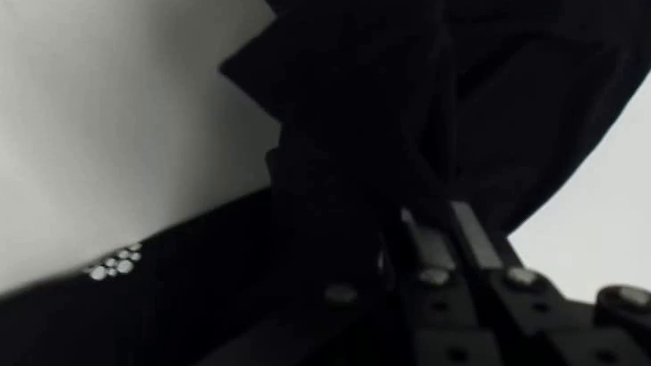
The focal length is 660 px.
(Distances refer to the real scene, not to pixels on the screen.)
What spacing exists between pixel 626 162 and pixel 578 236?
0.07 metres

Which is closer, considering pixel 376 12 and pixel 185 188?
pixel 376 12

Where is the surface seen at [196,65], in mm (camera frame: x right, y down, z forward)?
(-72, -65, 364)

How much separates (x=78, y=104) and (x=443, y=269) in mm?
283

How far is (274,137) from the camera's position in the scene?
40.2 cm

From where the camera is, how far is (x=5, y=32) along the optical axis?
1.076 feet

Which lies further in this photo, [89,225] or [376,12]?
[89,225]

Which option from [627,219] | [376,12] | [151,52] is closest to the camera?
[376,12]

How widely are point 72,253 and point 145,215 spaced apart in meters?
0.05

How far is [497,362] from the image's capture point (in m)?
0.10

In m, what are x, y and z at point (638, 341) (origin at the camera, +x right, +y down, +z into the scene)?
(0.055, 0.028, 0.117)

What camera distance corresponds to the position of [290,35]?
16.5cm

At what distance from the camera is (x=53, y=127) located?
36.1 centimetres

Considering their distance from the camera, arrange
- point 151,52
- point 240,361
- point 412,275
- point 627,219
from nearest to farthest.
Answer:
1. point 240,361
2. point 412,275
3. point 151,52
4. point 627,219

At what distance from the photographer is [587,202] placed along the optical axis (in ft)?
1.66

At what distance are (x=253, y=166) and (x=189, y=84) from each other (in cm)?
6.9

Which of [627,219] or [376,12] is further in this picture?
[627,219]

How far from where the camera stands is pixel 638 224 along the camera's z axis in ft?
1.75

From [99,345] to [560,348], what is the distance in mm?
378

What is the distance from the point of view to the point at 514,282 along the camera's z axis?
128 mm

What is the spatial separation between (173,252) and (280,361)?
1.073 feet

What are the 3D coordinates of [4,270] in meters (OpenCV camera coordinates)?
(-0.198, 0.054, 0.402)

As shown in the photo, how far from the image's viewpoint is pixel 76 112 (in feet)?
1.18
